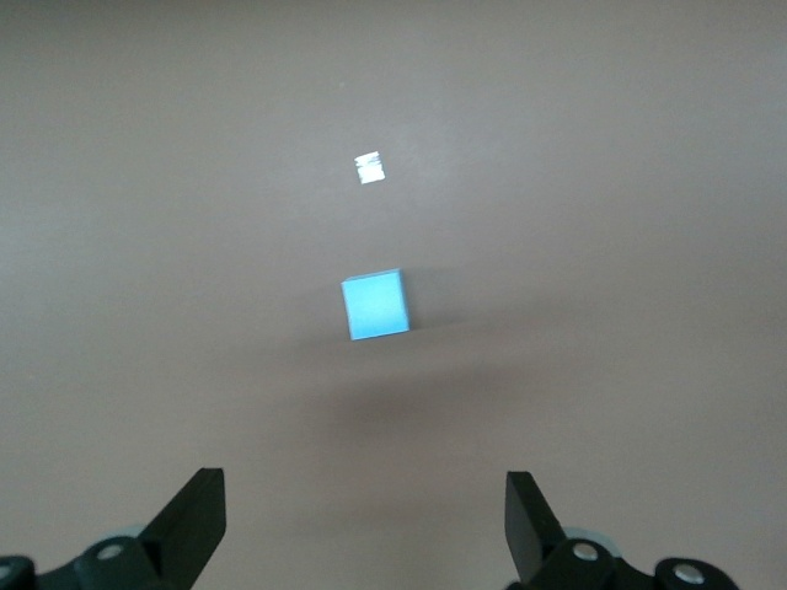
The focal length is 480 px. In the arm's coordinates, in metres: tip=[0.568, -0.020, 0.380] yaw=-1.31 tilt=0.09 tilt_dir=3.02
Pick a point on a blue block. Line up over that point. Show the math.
Blue block: at (375, 304)
Spot straight below the gripper: (398, 304)
Gap right in the picture ≈ -0.024 m
Gap up in the picture ≈ 0.001 m
Picture right, in the arm's axes = (cos(yaw), sin(yaw)) = (cos(-1.31), sin(-1.31)) = (0.258, -0.966)
Picture up, in the arm's axes = (-sin(yaw), cos(yaw)) = (0.966, 0.258)
Move = gap right * picture right + gap up * picture up = -0.024 * (0.258, -0.966) + 0.001 * (0.966, 0.258) = (-0.005, 0.023) m
Goal = tip + move = (0.568, -0.020) + (-0.005, 0.023) = (0.563, 0.003) m
Length of the move = sqrt((-0.005)^2 + 0.023^2) = 0.024 m
Already lined up (within 0.02 m)? 0.024 >= 0.02, so no
